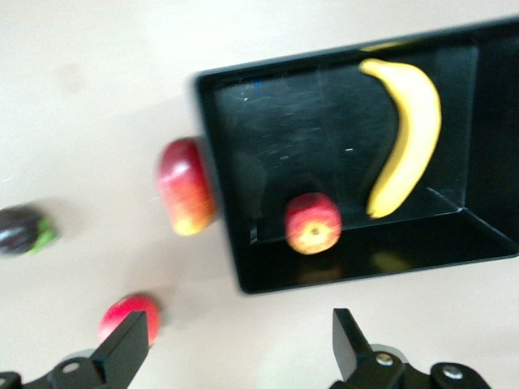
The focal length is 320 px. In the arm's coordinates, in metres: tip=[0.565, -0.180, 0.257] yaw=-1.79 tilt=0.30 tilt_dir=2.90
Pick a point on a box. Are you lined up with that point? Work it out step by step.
Box: pixel (298, 125)
Going straight down, the gripper lands at: (254, 169)
Gap right in the picture ≈ 0.055 m
Gap up in the picture ≈ 0.056 m
Picture right, in the arm's axes = (cos(yaw), sin(yaw)) = (cos(-1.79), sin(-1.79)) = (-0.217, -0.976)
Picture up, in the arm's axes = (-sin(yaw), cos(yaw)) = (0.976, -0.217)
Move = gap right × picture right + gap up × picture up = 0.055 × (-0.217, -0.976) + 0.056 × (0.976, -0.217) = (0.043, -0.066) m
New position = tip + move = (0.565, -0.180) + (0.043, -0.066) = (0.608, -0.246) m
Length of the move = √(0.043² + (-0.066)²) = 0.079 m
Lined up (within 0.02 m)? 0.079 ≥ 0.02, so no
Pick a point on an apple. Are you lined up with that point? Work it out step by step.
Apple: pixel (312, 216)
Going straight down, the gripper lands at: (254, 169)
Gap right in the picture ≈ 0.069 m
Gap up in the picture ≈ -0.042 m
Picture right, in the arm's axes = (cos(yaw), sin(yaw)) = (cos(-1.79), sin(-1.79)) = (-0.217, -0.976)
Picture up, in the arm's axes = (-sin(yaw), cos(yaw)) = (0.976, -0.217)
Move = gap right × picture right + gap up × picture up = 0.069 × (-0.217, -0.976) + (-0.042) × (0.976, -0.217) = (-0.056, -0.058) m
New position = tip + move = (0.565, -0.180) + (-0.056, -0.058) = (0.509, -0.238) m
Length of the move = √((-0.056)² + (-0.058)²) = 0.081 m
Lined up (within 0.02 m)? 0.081 ≥ 0.02, so no
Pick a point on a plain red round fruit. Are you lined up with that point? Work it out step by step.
Plain red round fruit: pixel (134, 303)
Going straight down, the gripper lands at: (254, 169)
Gap right in the picture ≈ -0.176 m
Gap up in the picture ≈ -0.184 m
Picture right, in the arm's axes = (cos(yaw), sin(yaw)) = (cos(-1.79), sin(-1.79)) = (-0.217, -0.976)
Picture up, in the arm's axes = (-sin(yaw), cos(yaw)) = (0.976, -0.217)
Move = gap right × picture right + gap up × picture up = -0.176 × (-0.217, -0.976) + (-0.184) × (0.976, -0.217) = (-0.141, 0.212) m
New position = tip + move = (0.565, -0.180) + (-0.141, 0.212) = (0.424, 0.032) m
Length of the move = √((-0.141)² + 0.212²) = 0.255 m
Lined up (within 0.02 m)? 0.255 ≥ 0.02, so no
